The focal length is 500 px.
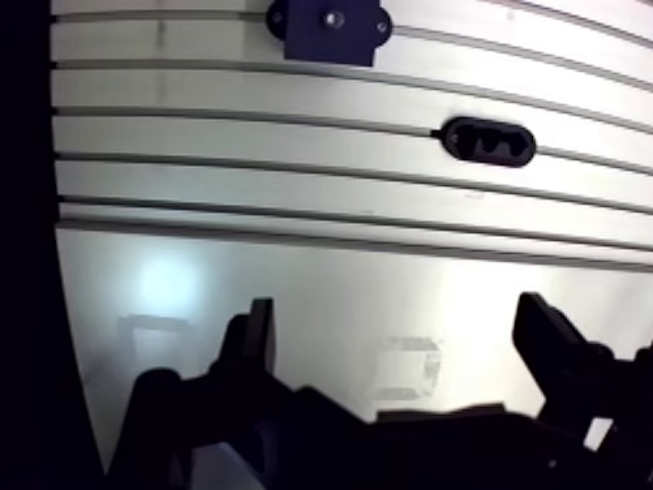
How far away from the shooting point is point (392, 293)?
1.831ft

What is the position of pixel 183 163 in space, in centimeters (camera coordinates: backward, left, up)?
(-49.7, 14.7, 8.4)

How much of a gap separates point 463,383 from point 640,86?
434 millimetres

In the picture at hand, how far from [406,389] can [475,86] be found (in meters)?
0.38

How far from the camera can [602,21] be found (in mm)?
443

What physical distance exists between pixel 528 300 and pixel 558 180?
1.369 feet

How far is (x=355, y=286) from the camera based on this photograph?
55.1cm

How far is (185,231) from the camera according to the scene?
52.0cm

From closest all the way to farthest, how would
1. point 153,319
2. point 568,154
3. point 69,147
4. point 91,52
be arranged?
1. point 91,52
2. point 69,147
3. point 568,154
4. point 153,319

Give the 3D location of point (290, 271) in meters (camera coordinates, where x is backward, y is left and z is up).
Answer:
(-0.540, 0.039, -0.029)

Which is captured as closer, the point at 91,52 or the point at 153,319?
the point at 91,52

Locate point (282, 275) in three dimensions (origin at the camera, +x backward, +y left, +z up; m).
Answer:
(-0.540, 0.048, -0.033)

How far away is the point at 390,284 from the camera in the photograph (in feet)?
1.82

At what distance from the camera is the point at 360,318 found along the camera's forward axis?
1.871ft

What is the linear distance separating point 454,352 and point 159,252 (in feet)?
1.21

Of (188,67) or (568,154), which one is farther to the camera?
(568,154)

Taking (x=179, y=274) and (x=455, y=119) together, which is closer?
(x=455, y=119)

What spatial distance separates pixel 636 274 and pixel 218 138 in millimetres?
536

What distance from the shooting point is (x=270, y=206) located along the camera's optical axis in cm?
51.9

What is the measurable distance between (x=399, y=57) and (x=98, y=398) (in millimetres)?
563

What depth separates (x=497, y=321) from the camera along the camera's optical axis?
1.902 ft

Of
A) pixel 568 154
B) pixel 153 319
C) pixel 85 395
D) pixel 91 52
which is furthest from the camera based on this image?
pixel 85 395

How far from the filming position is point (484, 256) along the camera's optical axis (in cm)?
54.9
